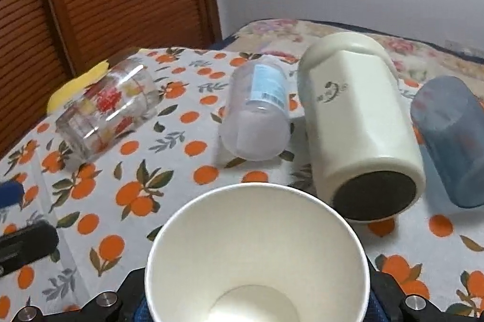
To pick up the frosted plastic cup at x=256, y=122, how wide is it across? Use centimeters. About 5.0 cm.
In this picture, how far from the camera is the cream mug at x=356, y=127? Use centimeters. About 15.8 cm.
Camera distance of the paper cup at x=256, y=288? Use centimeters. About 13.6 cm.
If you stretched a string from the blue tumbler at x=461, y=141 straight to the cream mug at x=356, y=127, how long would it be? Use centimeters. About 9.0 cm.
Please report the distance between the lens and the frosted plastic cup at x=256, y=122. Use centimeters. About 21.7 cm.
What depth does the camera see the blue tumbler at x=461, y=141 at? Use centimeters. About 17.3 cm.
